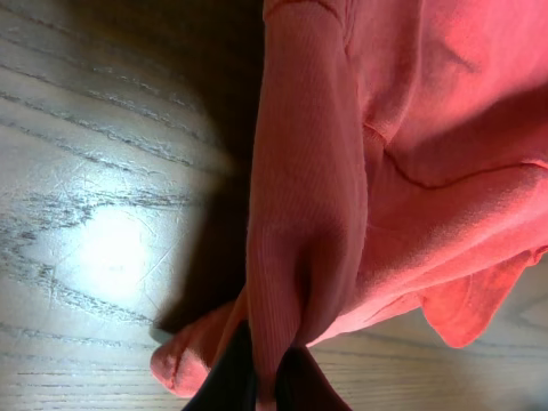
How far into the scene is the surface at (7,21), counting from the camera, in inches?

It's roughly 3.6 inches from the lens.

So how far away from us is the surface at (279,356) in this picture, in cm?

It's roughly 7.7 centimetres from the lens.

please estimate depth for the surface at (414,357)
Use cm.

About 25.2 centimetres.

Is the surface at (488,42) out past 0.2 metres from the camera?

No

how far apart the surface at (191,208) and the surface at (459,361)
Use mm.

~248 millimetres

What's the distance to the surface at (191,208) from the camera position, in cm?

Close to 13.8 centimetres.

